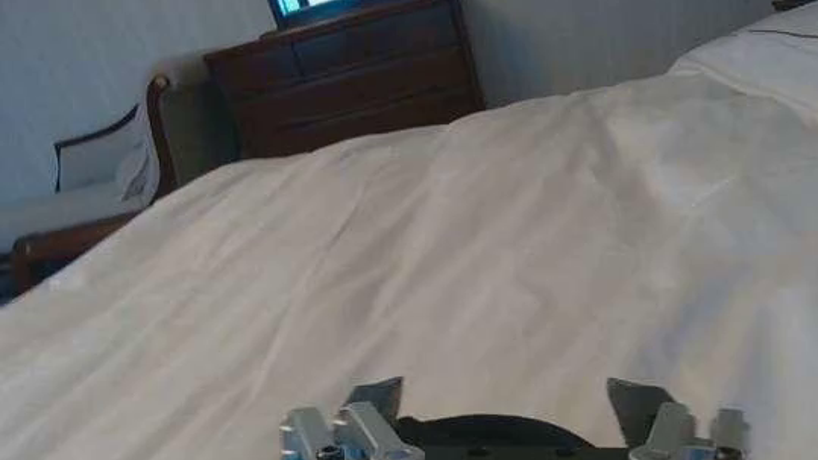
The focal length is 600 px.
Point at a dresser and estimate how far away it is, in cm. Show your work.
Pixel: (383, 69)
Edges: (233, 114), (469, 47)
Size in the image = sqrt((469 - 233)^2 + (114 - 47)^2) = 245 px
Real size ≈ 110.7 cm
Depth = focal length * real size / size in the image = 600 * 110.7 / 245 = 271.1 cm
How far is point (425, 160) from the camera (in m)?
0.956
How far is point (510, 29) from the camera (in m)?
2.976
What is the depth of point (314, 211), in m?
0.805
